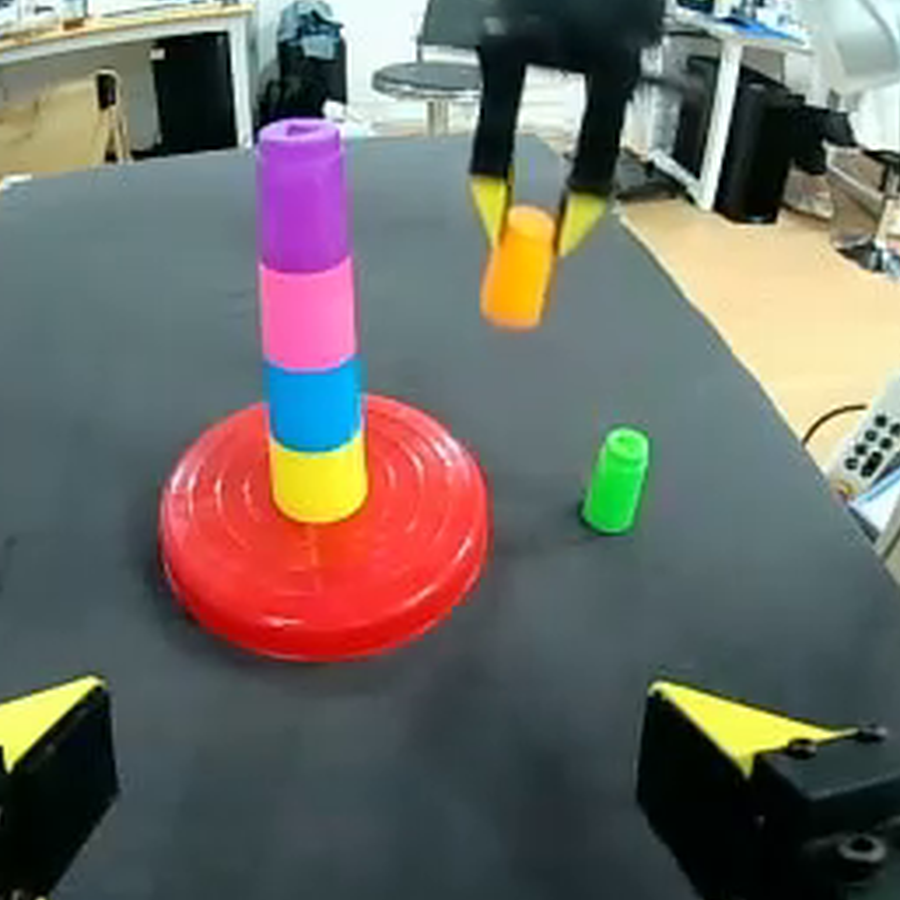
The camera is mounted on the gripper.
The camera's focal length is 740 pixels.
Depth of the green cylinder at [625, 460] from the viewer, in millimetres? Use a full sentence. The distance from the camera to the green cylinder at [625, 460] is 353 millimetres.
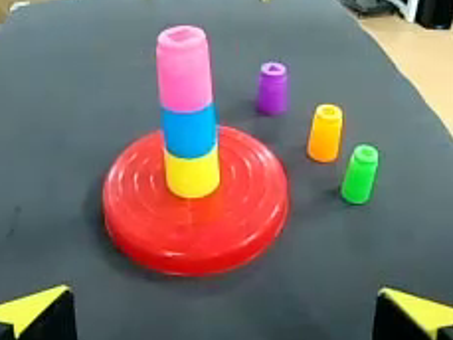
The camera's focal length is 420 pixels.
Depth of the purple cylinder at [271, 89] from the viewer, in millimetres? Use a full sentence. The distance from the camera to the purple cylinder at [271, 89] is 471 millimetres.
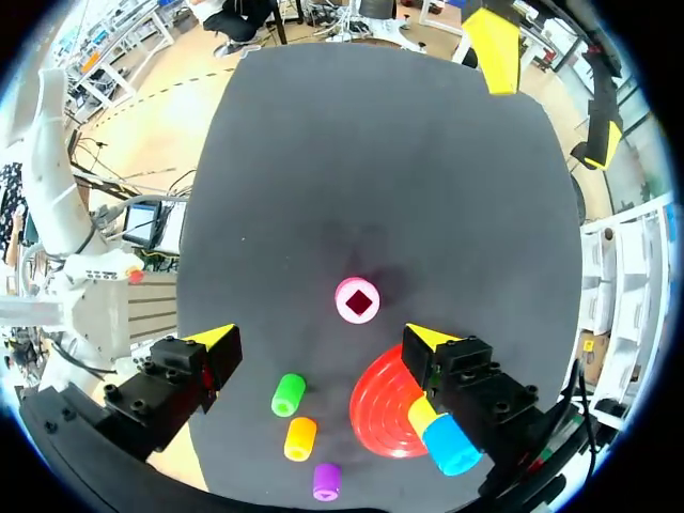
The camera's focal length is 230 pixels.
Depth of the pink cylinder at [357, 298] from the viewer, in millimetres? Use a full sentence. The distance from the camera to the pink cylinder at [357, 298] is 180 millimetres.
